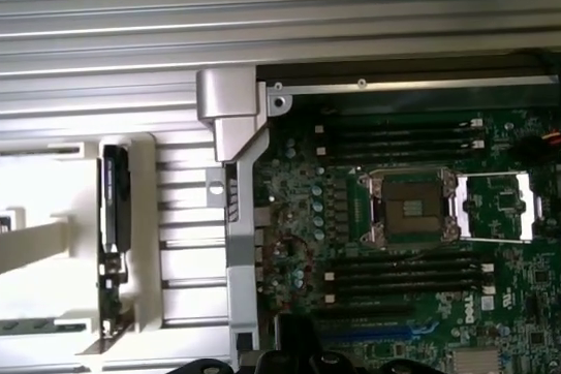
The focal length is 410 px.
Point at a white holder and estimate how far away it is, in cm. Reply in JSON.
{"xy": [143, 262], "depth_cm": 39.9}
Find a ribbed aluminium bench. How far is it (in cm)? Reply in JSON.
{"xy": [81, 24], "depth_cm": 41.7}
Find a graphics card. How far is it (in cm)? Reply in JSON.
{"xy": [113, 215], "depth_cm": 33.4}
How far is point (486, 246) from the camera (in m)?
0.39
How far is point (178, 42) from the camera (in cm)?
41.5
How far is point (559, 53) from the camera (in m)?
0.24
